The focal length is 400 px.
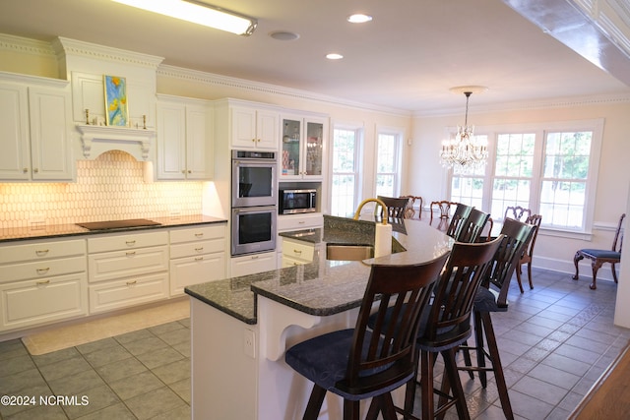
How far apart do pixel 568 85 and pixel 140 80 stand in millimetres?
4838

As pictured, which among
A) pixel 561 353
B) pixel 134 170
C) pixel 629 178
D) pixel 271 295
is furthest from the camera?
pixel 629 178

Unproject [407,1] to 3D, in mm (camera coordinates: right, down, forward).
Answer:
(569, -1291, 2504)

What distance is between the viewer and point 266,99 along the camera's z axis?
209 inches

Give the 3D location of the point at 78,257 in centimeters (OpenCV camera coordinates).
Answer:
(-210, 42, 360)

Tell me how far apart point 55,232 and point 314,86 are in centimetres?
339

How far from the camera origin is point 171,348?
10.8 feet

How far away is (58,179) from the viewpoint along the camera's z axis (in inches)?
143

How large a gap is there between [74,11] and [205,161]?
205 cm

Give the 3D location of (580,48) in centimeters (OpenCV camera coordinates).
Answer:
(169, -103, 258)

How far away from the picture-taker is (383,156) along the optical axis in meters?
7.23

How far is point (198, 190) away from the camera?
4.90m

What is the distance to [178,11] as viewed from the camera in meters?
2.64

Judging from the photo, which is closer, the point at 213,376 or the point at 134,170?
the point at 213,376

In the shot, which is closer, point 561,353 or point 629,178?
point 561,353

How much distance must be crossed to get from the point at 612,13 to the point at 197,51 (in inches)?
125

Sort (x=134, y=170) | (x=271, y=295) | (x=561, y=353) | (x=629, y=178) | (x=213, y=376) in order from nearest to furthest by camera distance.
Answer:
(x=271, y=295) < (x=213, y=376) < (x=561, y=353) < (x=134, y=170) < (x=629, y=178)

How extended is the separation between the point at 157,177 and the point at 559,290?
16.5ft

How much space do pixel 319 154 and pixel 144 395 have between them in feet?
12.1

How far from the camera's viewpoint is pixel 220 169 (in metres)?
4.59

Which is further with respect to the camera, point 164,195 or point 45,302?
point 164,195

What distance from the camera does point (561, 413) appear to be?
2541 mm

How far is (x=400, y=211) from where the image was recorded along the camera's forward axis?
4594 millimetres
